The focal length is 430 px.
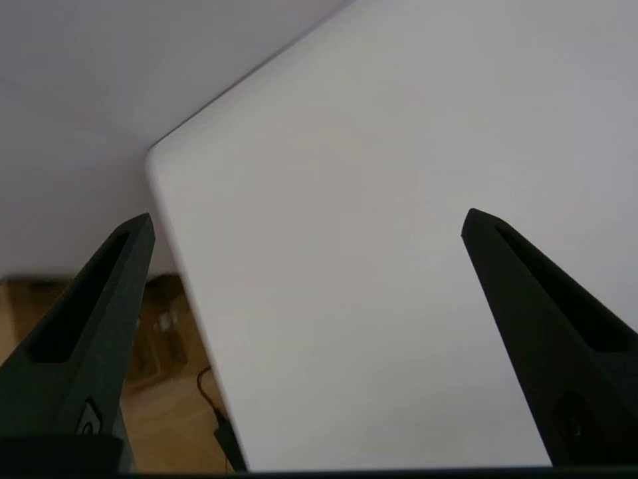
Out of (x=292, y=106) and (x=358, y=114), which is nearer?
(x=358, y=114)

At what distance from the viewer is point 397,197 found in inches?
19.98

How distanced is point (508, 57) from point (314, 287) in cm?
33.5

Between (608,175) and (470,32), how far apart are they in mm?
211

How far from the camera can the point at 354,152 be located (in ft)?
1.75

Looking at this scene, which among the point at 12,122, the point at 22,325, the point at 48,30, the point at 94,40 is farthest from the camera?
the point at 22,325

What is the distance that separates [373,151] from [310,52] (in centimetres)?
16.9

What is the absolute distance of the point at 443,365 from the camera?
1.542 feet

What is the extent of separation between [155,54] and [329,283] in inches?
13.45

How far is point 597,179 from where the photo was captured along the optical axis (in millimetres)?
437

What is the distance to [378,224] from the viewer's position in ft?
1.68

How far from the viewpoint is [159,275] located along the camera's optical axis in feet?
4.97

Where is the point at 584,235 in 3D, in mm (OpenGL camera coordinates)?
(255, 4, -436)

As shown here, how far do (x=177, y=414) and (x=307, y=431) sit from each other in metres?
1.13

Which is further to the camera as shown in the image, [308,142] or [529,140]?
[308,142]

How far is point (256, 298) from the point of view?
22.19 inches

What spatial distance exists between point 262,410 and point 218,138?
1.249 feet

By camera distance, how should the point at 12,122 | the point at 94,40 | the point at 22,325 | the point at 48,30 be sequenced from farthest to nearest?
the point at 22,325
the point at 12,122
the point at 94,40
the point at 48,30

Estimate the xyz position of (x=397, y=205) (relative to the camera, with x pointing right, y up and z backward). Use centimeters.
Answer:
(8.9, 3.9, -50.7)

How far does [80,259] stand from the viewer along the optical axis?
909mm

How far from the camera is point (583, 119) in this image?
1.467ft

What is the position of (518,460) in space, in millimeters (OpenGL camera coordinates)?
(195, -218, -435)
